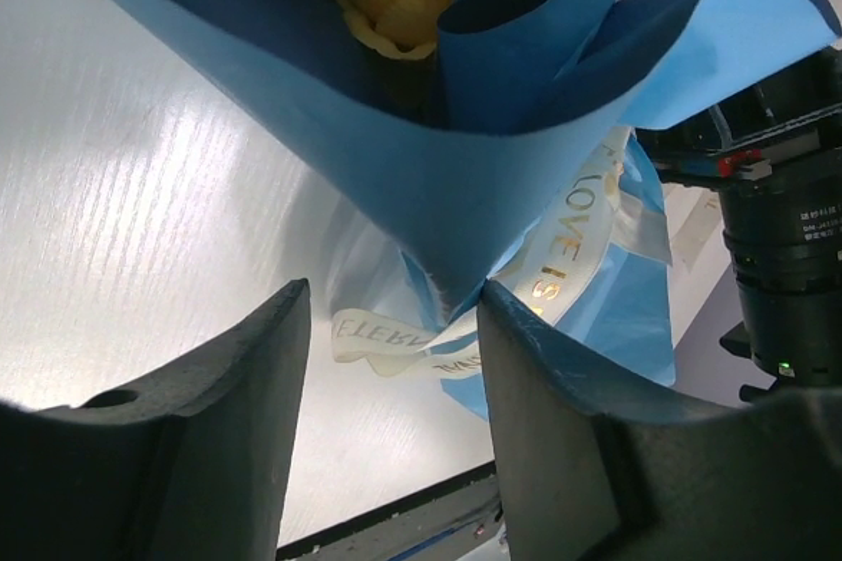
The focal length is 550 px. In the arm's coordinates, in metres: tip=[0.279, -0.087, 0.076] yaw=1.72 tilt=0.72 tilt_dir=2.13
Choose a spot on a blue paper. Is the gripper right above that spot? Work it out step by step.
Blue paper: at (453, 195)
Where the gripper would land: (287, 190)
Gap right in the picture ≈ -0.003 m
Gap up in the picture ≈ 0.041 m
Picture right, in the arm's axes = (cos(yaw), sin(yaw)) = (cos(1.72), sin(1.72)) = (-0.149, 0.989)
Picture up, in the arm's axes = (-sin(yaw), cos(yaw)) = (-0.989, -0.149)
Move = gap right · picture right + gap up · picture up = -0.003 · (-0.149, 0.989) + 0.041 · (-0.989, -0.149) = (-0.040, -0.009) m
Goal = tip + move = (0.279, -0.087) + (-0.040, -0.009) = (0.239, -0.096) m
Length of the move = √((-0.040)² + (-0.009)²) = 0.041 m
Lined up (within 0.02 m)? 0.041 ≥ 0.02, so no
